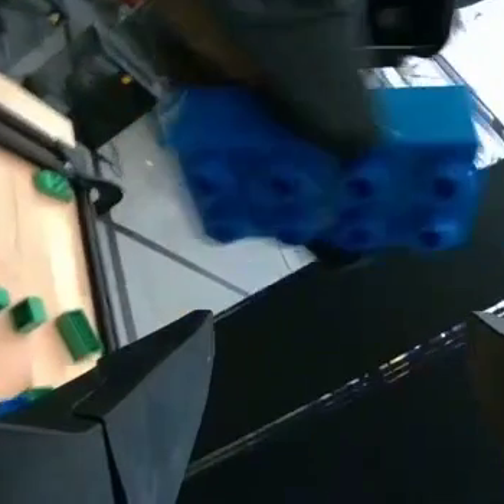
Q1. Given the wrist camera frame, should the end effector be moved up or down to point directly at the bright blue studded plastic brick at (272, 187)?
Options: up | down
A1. up

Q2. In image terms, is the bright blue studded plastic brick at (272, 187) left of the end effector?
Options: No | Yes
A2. Yes

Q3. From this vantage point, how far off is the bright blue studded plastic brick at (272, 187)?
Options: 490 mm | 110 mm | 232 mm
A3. 110 mm

